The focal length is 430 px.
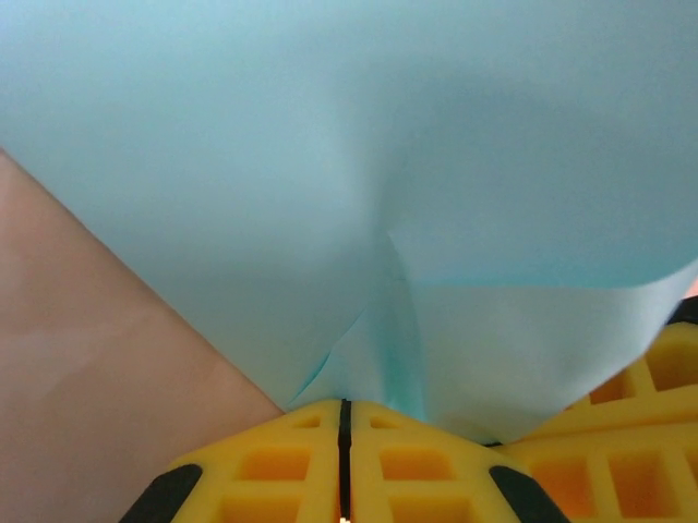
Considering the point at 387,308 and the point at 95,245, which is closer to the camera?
the point at 95,245

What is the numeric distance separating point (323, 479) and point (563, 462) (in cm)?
4.3

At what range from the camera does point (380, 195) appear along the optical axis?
0.283 feet

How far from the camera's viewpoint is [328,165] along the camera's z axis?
79 mm

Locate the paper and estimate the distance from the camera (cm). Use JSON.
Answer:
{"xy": [382, 163], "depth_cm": 8.5}

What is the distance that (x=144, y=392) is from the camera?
7.0cm

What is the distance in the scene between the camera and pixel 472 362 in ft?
0.308

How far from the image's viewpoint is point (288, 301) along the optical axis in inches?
3.17

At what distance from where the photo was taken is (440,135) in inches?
3.60

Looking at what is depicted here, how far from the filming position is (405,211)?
9.1 centimetres

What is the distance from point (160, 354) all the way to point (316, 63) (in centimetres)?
5.6

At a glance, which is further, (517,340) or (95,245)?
(517,340)

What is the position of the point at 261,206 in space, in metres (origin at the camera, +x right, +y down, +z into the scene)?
(-0.014, -0.010, 0.074)

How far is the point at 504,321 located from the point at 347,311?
0.033 meters

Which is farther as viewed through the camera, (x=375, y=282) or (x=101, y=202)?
(x=375, y=282)

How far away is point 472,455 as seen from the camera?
0.219 ft

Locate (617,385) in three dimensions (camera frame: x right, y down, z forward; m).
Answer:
(0.055, 0.024, 0.084)
